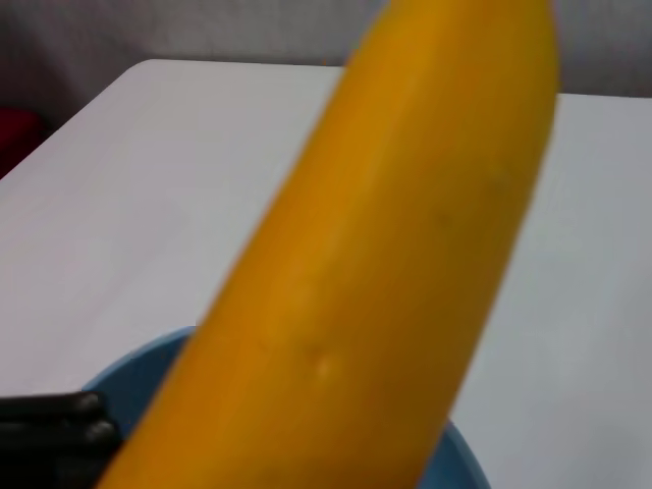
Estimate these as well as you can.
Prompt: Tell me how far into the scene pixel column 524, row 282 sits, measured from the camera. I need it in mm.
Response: 362 millimetres.

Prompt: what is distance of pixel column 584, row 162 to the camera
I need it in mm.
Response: 415 millimetres.

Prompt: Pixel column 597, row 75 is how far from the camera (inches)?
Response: 19 inches.

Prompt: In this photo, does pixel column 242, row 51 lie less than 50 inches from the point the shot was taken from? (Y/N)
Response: Y.

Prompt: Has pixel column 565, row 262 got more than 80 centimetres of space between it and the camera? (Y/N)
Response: N.

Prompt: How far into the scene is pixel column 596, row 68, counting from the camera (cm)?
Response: 48 centimetres.

